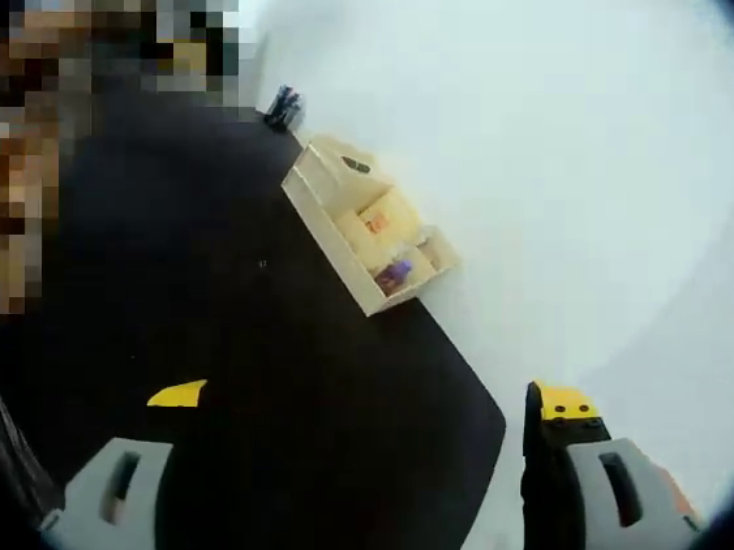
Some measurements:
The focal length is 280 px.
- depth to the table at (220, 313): 11.5 inches
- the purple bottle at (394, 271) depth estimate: 18.1 inches
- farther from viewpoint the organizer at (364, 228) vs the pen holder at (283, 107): The pen holder
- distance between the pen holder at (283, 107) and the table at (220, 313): 29.0 inches
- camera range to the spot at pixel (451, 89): 20.6 inches
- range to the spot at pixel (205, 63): 35.4 inches
